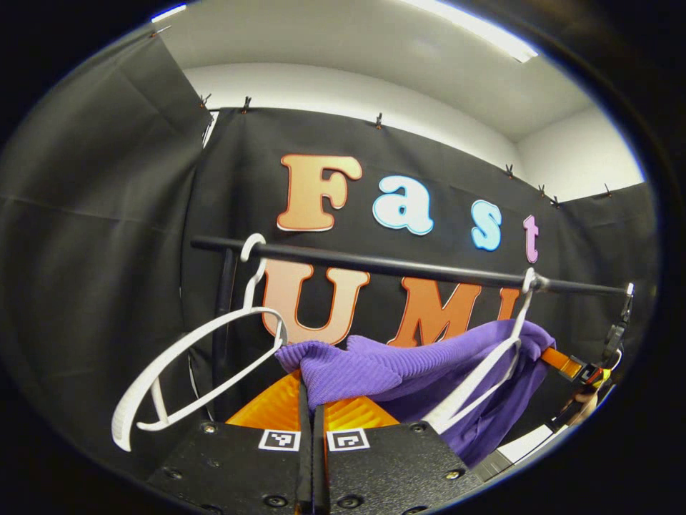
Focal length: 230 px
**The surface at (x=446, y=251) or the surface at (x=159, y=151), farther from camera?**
The surface at (x=446, y=251).

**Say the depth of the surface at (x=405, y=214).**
79.8 centimeters.

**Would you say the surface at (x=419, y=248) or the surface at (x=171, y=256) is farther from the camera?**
The surface at (x=419, y=248).

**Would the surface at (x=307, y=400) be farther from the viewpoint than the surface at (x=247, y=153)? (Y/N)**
N.

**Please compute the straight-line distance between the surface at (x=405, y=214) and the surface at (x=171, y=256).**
81.7 centimeters.

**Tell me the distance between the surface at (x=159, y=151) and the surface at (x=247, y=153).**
33.4 centimeters.

